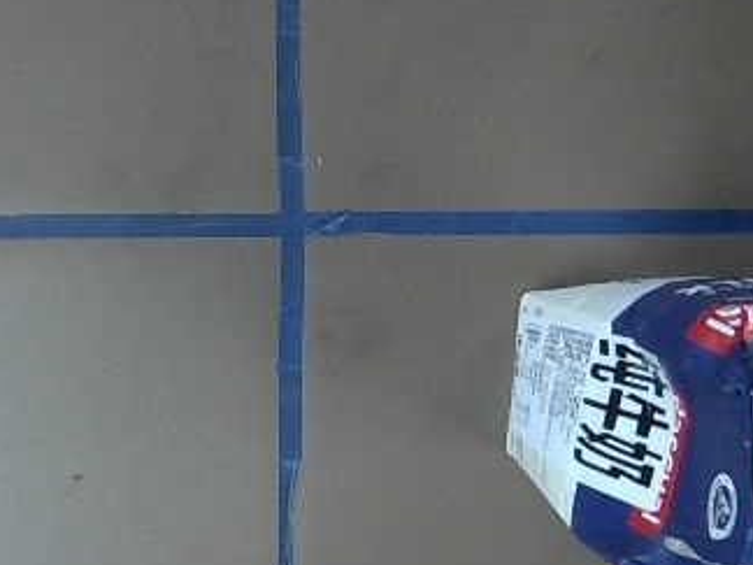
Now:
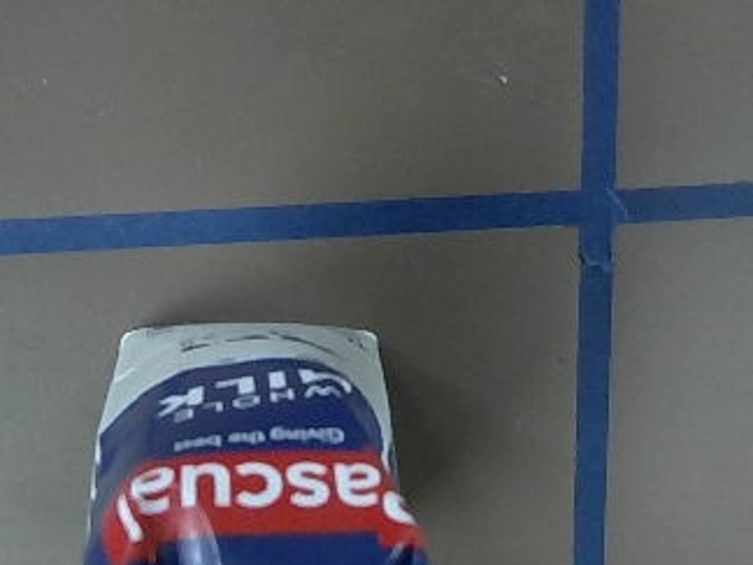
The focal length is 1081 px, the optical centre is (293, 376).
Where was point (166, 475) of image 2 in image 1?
[735, 308]
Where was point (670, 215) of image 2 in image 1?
out of view
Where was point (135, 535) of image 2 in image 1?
[731, 334]
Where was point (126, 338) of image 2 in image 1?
[527, 296]
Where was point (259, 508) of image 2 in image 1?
out of view
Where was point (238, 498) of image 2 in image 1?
out of view
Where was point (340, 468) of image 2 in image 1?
out of view
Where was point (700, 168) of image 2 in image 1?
out of view
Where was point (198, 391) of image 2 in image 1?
[699, 286]
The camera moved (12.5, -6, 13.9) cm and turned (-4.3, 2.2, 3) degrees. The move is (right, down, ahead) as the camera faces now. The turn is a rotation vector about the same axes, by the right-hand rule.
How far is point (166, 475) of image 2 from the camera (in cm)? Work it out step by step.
Same point in image 1: (735, 308)
Lens distortion: small
Without the rotation = (735, 308) rotated by (4.3, -2.2, -3) degrees = (684, 206)
Parallax in x = 684 - 166 = 518 px
Pixels from centre = 684 - 293 = 391 px
Depth = (focal length * move right - pixels from centre * move ahead) / parallax = (1081 * 12.5 - 391 * 13.9) / 518 = (13512.5 - 5434.9) / 518 = 8077.6 / 518 = 15.6 cm
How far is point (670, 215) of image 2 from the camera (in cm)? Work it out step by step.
Same point in image 1: out of view, so can't triangulate
Depth ≈ 31.0 cm
